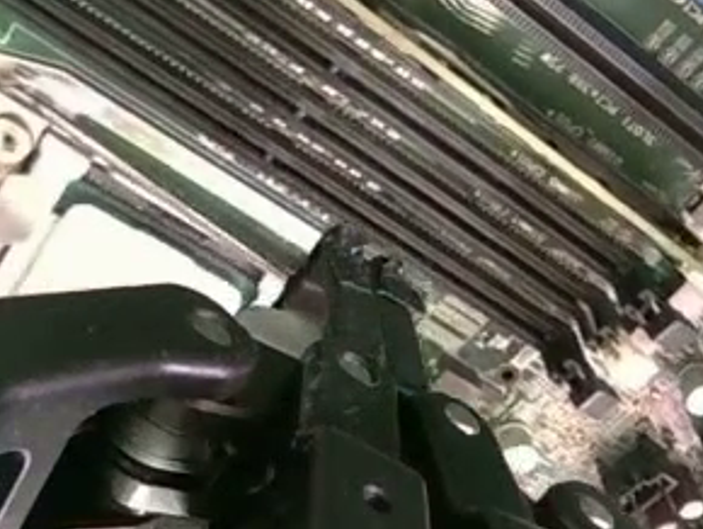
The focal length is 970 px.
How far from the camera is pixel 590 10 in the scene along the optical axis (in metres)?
0.17

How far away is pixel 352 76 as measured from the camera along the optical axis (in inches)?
6.79

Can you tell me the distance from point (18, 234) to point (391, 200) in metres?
0.07

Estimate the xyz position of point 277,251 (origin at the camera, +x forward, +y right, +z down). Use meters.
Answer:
(0.190, -0.015, -0.002)

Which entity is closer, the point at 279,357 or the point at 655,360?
the point at 279,357

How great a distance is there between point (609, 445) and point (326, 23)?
11.7cm

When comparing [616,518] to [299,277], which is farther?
[299,277]

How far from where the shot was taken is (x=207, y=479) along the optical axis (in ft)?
0.35

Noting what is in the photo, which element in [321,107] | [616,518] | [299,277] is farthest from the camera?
[321,107]

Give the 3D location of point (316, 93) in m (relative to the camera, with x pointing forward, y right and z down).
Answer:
(0.176, -0.007, -0.030)

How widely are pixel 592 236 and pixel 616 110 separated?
0.079 feet

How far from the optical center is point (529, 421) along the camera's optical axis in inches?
8.57

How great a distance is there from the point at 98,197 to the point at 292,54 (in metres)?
0.05

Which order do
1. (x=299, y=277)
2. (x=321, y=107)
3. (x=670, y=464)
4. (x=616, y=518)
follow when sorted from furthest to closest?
1. (x=670, y=464)
2. (x=321, y=107)
3. (x=299, y=277)
4. (x=616, y=518)

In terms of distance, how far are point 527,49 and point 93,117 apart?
0.08 metres

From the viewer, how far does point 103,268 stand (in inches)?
7.29

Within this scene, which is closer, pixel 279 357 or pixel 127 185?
pixel 279 357

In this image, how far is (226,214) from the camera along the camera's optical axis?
0.611 feet

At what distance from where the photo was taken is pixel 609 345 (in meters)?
0.19

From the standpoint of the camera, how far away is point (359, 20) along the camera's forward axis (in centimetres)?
16.7

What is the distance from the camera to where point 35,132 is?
0.570ft

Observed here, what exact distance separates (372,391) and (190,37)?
8.1 centimetres

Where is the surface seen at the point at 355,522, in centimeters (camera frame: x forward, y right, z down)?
(8.5, 0.0, 2.3)
